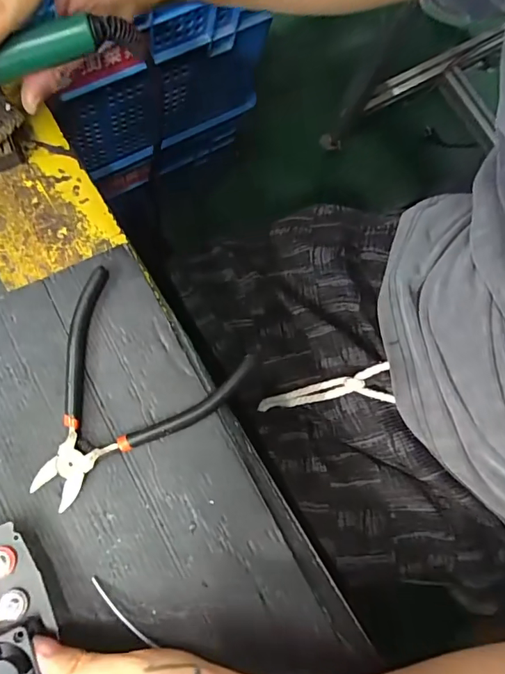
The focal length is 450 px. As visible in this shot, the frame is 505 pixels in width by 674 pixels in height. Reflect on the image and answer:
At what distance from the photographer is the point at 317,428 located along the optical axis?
1.395 ft

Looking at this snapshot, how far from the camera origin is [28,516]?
265mm

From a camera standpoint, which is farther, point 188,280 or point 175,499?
point 188,280

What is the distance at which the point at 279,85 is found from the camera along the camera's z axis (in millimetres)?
852

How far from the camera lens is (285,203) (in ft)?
4.20

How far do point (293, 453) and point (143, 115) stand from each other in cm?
58.3

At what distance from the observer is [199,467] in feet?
0.95

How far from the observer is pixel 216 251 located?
0.47m

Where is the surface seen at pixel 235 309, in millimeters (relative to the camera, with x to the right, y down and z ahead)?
(-20, -26, 449)

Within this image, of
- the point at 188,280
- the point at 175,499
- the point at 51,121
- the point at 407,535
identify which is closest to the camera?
the point at 175,499

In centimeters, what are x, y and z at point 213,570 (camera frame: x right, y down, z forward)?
(-2.6, 14.6, 27.8)

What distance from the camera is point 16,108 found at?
0.963ft

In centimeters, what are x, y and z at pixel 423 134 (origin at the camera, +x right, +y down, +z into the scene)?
(43.5, -53.2, 129.0)

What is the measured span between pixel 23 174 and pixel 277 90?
2.242 ft

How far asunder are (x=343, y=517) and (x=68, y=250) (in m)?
0.30

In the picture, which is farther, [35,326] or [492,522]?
[492,522]

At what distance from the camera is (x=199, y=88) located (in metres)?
0.72

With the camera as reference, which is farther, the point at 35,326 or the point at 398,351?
the point at 398,351

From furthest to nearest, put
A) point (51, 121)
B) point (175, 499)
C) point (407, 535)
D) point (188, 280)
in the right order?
point (188, 280), point (407, 535), point (51, 121), point (175, 499)

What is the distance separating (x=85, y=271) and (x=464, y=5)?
318 millimetres

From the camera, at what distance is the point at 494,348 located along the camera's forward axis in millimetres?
358

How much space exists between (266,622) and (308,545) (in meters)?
0.05

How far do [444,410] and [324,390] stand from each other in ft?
0.30
